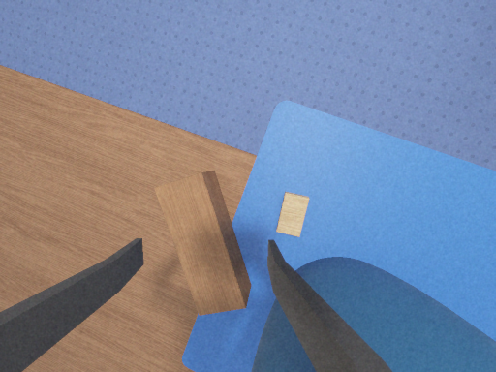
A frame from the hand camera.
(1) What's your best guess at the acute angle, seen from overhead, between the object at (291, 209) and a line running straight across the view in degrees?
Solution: 79
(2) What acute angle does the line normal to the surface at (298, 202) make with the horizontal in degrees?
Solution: 90
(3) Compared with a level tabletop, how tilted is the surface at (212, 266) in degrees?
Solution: 0
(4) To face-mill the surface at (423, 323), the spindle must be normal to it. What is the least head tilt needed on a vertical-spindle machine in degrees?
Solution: 85
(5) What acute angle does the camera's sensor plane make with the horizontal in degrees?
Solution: 12
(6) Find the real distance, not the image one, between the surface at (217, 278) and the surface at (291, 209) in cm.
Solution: 13
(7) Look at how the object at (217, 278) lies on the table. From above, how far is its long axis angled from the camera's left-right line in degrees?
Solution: 73
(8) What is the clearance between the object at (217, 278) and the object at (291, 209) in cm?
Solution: 6
